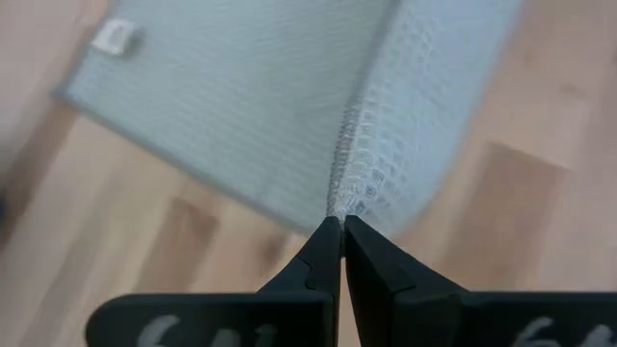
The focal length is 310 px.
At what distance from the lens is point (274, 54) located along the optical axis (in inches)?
8.39

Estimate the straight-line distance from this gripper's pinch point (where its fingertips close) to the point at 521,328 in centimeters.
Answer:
7.5

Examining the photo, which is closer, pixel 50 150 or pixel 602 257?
pixel 602 257

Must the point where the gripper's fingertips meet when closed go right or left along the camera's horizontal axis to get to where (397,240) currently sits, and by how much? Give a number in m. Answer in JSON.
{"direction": "right", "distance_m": 0.042}

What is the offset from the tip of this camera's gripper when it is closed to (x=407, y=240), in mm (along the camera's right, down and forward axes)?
(47, 19, 78)

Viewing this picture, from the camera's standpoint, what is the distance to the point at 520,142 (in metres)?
0.190

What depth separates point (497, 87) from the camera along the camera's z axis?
0.196 metres

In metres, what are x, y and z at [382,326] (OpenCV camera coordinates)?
(0.015, 0.032, 0.066)

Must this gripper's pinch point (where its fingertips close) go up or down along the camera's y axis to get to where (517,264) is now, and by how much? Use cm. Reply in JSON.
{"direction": "down", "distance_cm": 3.2}

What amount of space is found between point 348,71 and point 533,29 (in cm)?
12.2

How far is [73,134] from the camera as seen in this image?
8.59 inches

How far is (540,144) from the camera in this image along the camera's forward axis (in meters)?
0.189

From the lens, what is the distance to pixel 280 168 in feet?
0.658

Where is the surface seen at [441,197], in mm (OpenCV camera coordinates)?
(79, 12, 189)

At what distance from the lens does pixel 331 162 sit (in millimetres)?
198

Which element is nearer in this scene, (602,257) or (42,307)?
(602,257)

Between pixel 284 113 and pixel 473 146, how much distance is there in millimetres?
121

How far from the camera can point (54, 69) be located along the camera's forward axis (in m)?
0.227

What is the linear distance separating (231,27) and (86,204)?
158 millimetres

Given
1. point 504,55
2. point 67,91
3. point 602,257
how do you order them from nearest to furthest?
point 602,257, point 504,55, point 67,91

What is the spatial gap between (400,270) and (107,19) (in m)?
0.273

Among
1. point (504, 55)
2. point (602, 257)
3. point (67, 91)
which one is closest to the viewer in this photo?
point (602, 257)

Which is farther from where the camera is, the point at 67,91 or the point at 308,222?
the point at 67,91

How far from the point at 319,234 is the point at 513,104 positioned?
0.569 ft

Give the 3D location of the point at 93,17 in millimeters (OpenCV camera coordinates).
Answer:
(-163, -119, 231)

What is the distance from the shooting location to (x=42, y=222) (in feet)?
0.689

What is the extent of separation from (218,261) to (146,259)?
0.048 m
